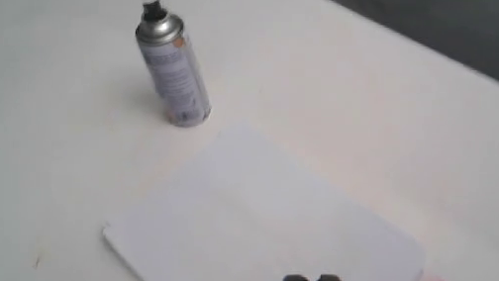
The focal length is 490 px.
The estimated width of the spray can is six centimetres.
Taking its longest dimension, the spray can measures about sixteen centimetres.
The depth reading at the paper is fifty-seven centimetres.
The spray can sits sixty-one centimetres from the camera.
